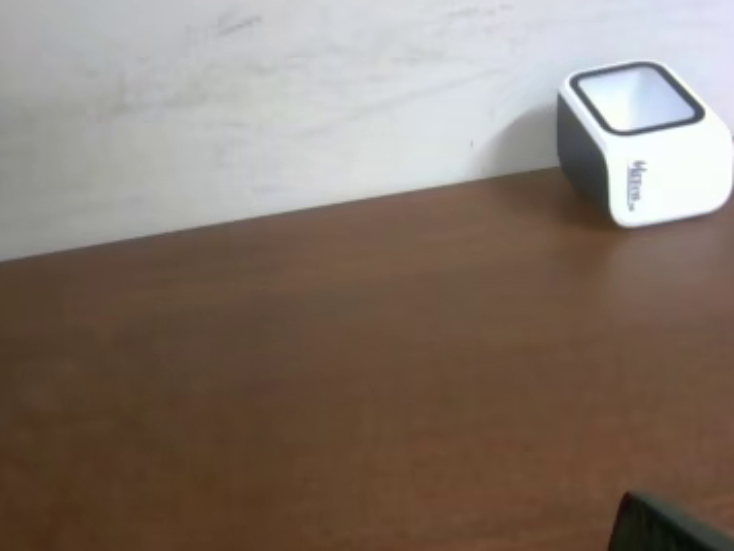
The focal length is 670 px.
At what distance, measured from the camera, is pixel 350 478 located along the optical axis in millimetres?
335

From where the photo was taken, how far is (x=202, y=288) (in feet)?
1.721

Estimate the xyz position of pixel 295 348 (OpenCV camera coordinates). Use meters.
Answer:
(-0.048, 0.048, 0.439)

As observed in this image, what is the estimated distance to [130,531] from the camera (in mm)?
317

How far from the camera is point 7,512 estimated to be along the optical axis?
0.335m

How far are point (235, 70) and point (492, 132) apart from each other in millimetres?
236

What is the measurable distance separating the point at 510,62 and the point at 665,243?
0.207 metres

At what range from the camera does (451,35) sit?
582 mm

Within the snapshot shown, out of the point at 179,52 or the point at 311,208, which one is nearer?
the point at 179,52

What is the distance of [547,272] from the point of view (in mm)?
485

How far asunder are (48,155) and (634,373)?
0.510 metres

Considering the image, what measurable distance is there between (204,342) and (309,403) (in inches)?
4.32

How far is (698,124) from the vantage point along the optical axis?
51.2cm

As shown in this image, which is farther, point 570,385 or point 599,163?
point 599,163

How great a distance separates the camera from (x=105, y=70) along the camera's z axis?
0.560 m

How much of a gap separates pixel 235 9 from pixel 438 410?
375 mm

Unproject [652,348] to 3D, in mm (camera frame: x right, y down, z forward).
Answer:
(161, 42, 399)

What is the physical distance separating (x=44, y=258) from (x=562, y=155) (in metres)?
0.488

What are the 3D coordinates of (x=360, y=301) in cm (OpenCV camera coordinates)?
(-0.6, 1.9, 48.1)

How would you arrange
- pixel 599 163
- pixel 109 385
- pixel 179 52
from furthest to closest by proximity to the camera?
pixel 179 52 > pixel 599 163 > pixel 109 385

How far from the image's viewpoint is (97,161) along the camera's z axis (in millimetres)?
595

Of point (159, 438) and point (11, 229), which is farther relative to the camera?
point (11, 229)

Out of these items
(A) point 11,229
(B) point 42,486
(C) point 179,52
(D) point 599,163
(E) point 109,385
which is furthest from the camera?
(A) point 11,229
